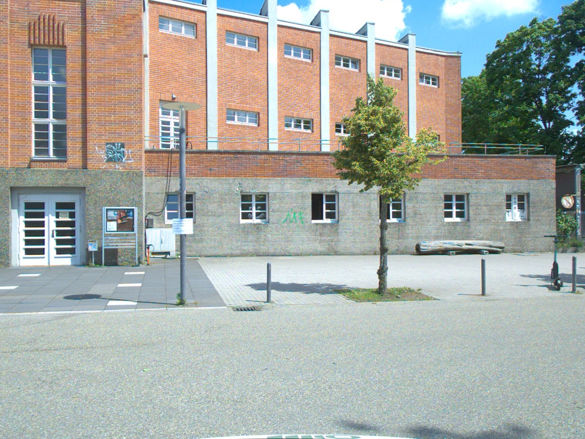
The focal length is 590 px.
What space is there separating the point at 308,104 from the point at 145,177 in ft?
35.5

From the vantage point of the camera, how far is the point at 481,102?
149 ft

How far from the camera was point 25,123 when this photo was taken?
19.3m

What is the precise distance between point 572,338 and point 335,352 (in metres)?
3.34

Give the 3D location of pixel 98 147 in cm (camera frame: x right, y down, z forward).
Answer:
(-652, -228, 1971)

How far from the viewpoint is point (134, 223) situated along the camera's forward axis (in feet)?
63.5

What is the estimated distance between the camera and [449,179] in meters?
25.7

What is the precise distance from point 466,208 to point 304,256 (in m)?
7.93

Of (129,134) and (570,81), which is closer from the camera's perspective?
(129,134)

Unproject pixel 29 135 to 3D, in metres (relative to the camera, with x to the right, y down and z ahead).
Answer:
(-8.71, -2.63, 19.36)

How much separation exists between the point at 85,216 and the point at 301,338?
13739 mm

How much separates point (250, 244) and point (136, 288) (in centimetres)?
990

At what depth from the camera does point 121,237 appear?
19.3 meters

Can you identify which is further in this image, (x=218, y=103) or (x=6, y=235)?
(x=218, y=103)

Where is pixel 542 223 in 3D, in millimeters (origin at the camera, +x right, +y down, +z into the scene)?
(11174, 169, 26625)

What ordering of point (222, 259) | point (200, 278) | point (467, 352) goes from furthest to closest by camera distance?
point (222, 259) → point (200, 278) → point (467, 352)

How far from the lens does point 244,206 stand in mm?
28925

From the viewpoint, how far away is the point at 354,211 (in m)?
24.6

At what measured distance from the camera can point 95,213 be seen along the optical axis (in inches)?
774

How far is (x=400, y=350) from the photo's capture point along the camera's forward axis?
23.8 ft

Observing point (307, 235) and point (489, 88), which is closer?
point (307, 235)

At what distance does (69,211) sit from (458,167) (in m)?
16.0

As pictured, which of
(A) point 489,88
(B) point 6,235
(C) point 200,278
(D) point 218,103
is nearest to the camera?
(C) point 200,278
